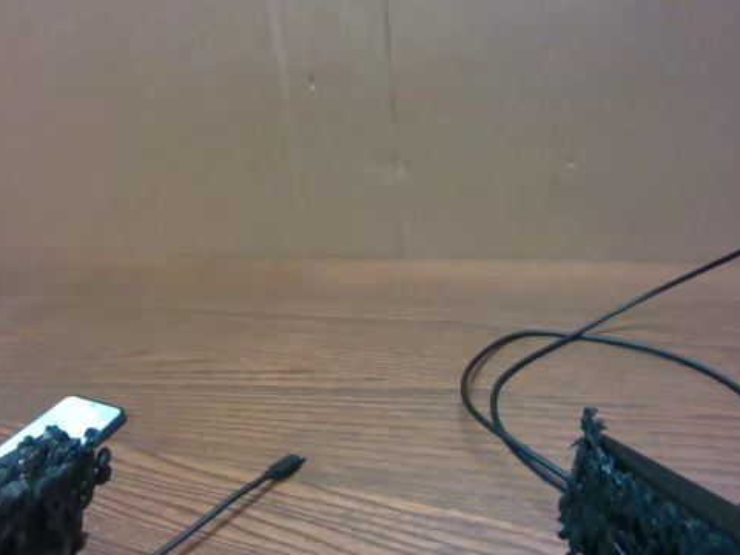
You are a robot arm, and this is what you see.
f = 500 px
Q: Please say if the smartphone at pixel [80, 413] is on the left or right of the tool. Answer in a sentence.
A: Relative to the gripper, the smartphone at pixel [80, 413] is on the left.
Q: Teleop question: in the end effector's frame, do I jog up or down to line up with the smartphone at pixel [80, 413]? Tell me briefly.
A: Shift down.
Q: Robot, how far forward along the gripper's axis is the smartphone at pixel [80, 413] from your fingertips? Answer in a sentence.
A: Ignoring sideways offset, the smartphone at pixel [80, 413] is ahead of the fingertips along the gripper's axis by 268 millimeters.
